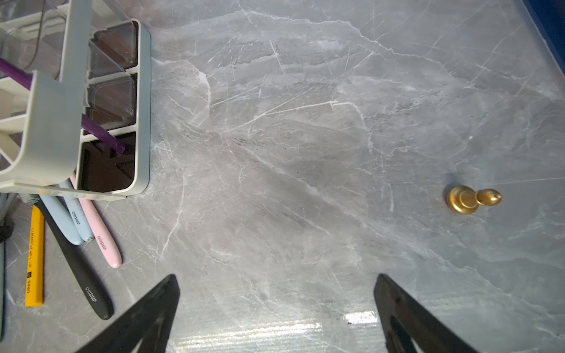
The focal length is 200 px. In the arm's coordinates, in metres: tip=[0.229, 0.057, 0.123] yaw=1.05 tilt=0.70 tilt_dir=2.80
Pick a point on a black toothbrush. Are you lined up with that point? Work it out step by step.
Black toothbrush: at (83, 274)
Going straight down, the gripper lands at: (293, 250)
Error right in the image ≈ -0.235 m
Error up in the image ≈ -0.029 m
Image right, in the arm's axes = (cos(yaw), sin(yaw)) = (cos(1.05), sin(1.05)) = (0.498, 0.867)
Image up, in the arm's axes = (-sin(yaw), cos(yaw)) = (-0.867, 0.498)
Move = error right * image right + error up * image up = -0.235 * (0.498, 0.867) + (-0.029) * (-0.867, 0.498) = (-0.092, -0.218) m
Target = tip + move = (0.229, 0.057) + (-0.092, -0.218) = (0.137, -0.161) m
Distance to move = sqrt((-0.092)^2 + (-0.218)^2) = 0.237 m
Lined up (within 0.02 m)? 0.237 >= 0.02, so no
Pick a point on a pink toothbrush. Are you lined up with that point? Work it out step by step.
Pink toothbrush: at (103, 235)
Going straight down, the gripper lands at: (293, 250)
Error right in the image ≈ -0.217 m
Error up in the image ≈ 0.011 m
Image right, in the arm's axes = (cos(yaw), sin(yaw)) = (cos(1.05), sin(1.05)) = (0.498, 0.867)
Image up, in the arm's axes = (-sin(yaw), cos(yaw)) = (-0.867, 0.498)
Move = error right * image right + error up * image up = -0.217 * (0.498, 0.867) + 0.011 * (-0.867, 0.498) = (-0.118, -0.183) m
Target = tip + move = (0.229, 0.057) + (-0.118, -0.183) = (0.111, -0.126) m
Distance to move = sqrt((-0.118)^2 + (-0.183)^2) = 0.218 m
Lined up (within 0.02 m)? 0.218 >= 0.02, so no
